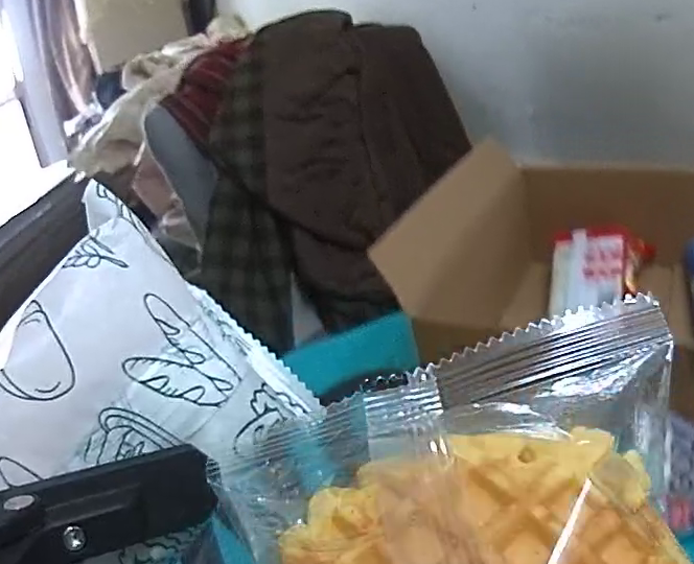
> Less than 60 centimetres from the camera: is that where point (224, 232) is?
Nope.
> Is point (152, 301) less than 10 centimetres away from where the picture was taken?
Nope.
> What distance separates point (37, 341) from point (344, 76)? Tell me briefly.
86.1 centimetres or so.
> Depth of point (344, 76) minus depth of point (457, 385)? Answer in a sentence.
The gap is 80.5 centimetres.
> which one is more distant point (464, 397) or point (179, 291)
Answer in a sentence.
My answer is point (179, 291).
